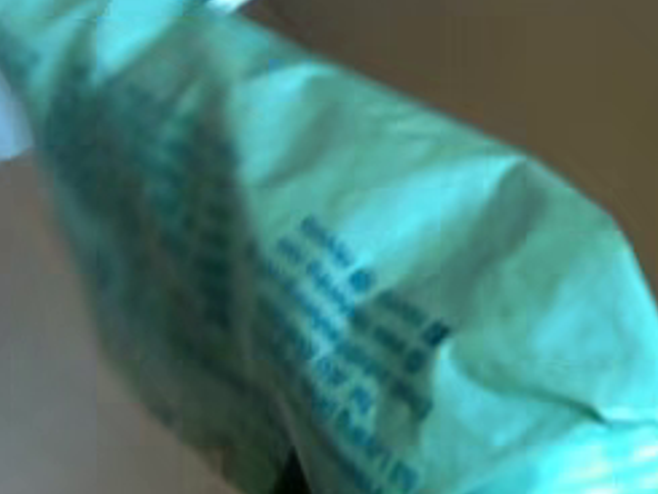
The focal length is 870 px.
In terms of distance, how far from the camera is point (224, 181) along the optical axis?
0.09 meters

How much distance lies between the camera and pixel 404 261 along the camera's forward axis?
7.8 centimetres

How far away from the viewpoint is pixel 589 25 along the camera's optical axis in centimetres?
33.3

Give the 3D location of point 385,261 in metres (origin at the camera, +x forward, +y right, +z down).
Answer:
(0.078, 0.005, 0.001)

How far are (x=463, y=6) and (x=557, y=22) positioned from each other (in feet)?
0.14

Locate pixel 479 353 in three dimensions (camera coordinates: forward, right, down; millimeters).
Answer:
(72, 12, 9)

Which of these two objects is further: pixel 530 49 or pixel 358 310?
pixel 530 49

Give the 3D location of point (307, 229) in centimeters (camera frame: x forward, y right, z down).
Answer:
(8.2, -0.2, -0.2)

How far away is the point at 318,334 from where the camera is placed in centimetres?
7.7

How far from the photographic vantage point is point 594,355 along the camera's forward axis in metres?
0.07

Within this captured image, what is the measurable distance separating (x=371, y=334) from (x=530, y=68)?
1.032 ft

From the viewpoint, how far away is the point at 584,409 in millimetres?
70

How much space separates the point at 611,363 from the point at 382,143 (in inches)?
1.21

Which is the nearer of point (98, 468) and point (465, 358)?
point (465, 358)

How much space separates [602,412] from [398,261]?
2.2 cm

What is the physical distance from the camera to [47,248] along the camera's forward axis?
342 mm

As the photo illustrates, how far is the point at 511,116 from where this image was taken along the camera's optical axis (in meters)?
0.39

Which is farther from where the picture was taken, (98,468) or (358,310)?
(98,468)

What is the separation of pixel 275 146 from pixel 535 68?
0.989ft

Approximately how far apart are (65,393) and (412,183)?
281 mm

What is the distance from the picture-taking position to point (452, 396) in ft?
0.23
